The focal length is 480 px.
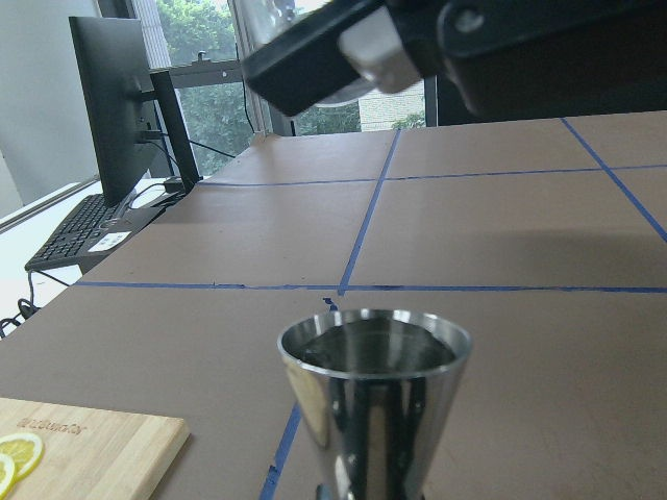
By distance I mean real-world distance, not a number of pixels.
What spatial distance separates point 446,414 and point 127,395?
421 millimetres

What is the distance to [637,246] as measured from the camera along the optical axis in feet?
1.985

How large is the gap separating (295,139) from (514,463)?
44.06 inches

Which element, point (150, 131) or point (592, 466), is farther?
point (150, 131)

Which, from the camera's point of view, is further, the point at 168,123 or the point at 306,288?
the point at 168,123

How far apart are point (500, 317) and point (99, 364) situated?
0.430 metres

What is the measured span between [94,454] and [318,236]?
439 millimetres

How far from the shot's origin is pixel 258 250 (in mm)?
725

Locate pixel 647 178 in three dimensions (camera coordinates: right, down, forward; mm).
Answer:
(513, -122, 791)

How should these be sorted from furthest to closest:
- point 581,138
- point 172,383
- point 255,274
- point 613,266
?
point 581,138 > point 255,274 > point 613,266 > point 172,383

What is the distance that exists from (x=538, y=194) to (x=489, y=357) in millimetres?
431

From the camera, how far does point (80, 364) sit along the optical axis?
1.717 ft

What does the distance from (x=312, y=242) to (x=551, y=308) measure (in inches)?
13.74

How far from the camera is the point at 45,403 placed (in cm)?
44.6

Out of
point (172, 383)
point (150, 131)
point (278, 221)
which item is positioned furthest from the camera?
point (150, 131)

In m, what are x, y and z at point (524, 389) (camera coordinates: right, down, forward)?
(0.163, 0.117, 0.415)

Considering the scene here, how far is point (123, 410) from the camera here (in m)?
0.451

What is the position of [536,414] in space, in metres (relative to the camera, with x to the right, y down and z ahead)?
(0.163, 0.130, 0.390)

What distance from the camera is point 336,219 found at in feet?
2.624

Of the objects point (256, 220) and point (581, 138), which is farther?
point (581, 138)

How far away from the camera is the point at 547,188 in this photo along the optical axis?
2.658 feet

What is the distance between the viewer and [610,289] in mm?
532

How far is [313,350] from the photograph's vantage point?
163mm
